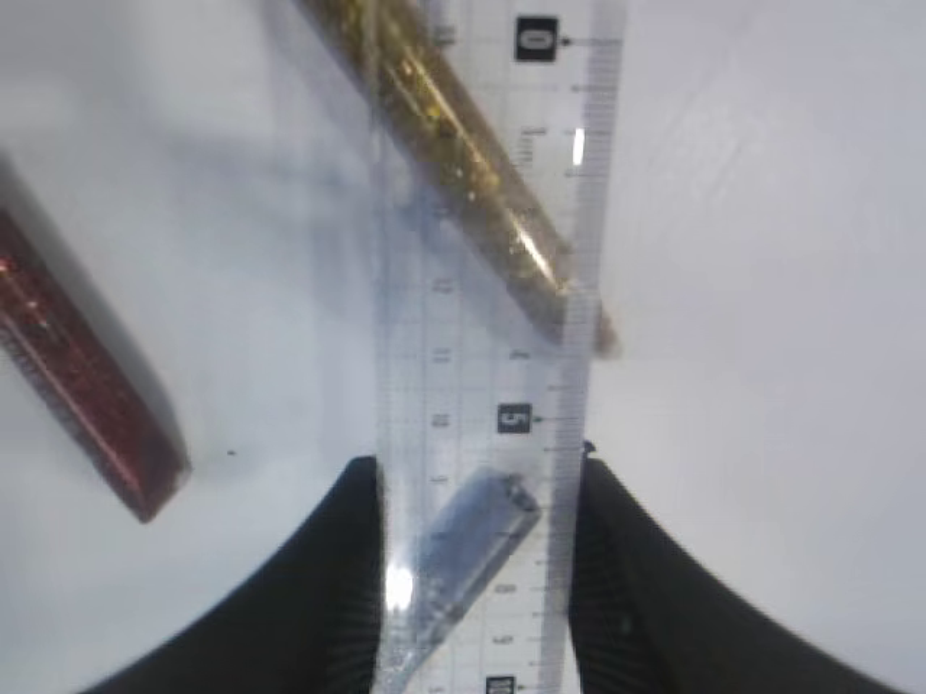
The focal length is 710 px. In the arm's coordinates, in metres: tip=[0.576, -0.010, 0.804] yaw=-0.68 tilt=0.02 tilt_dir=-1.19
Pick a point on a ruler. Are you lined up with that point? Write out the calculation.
Ruler: at (481, 404)
Where the gripper would land: (477, 509)
Offset right in the picture ≈ 0.000 m
Offset up in the picture ≈ 0.023 m
Picture right, in the arm's axes = (cos(yaw), sin(yaw)) = (cos(-0.68), sin(-0.68)) = (0.778, -0.629)
Picture up, in the arm's axes = (-sin(yaw), cos(yaw)) = (0.629, 0.778)
Move = offset right × picture right + offset up × picture up = 0.000 × (0.778, -0.629) + 0.023 × (0.629, 0.778) = (0.014, 0.018) m
Target = tip + move = (0.576, -0.010) + (0.014, 0.018) = (0.590, 0.008) m
Distance to move = √(0.014² + 0.018²) = 0.023 m
Lined up (within 0.02 m)? 0.023 ≥ 0.02, so no
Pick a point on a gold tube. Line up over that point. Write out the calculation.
Gold tube: at (470, 172)
Where the gripper would land: (477, 509)
Offset right in the picture ≈ -0.002 m
Offset up in the picture ≈ 0.058 m
Picture right, in the arm's axes = (cos(yaw), sin(yaw)) = (cos(-0.68), sin(-0.68)) = (0.778, -0.629)
Picture up, in the arm's axes = (-sin(yaw), cos(yaw)) = (0.629, 0.778)
Move = offset right × picture right + offset up × picture up = -0.002 × (0.778, -0.629) + 0.058 × (0.629, 0.778) = (0.035, 0.046) m
Target = tip + move = (0.576, -0.010) + (0.035, 0.046) = (0.611, 0.036) m
Distance to move = √(0.035² + 0.046²) = 0.058 m
Lined up before the move (within 0.02 m)? 0.058 ≥ 0.02, so no
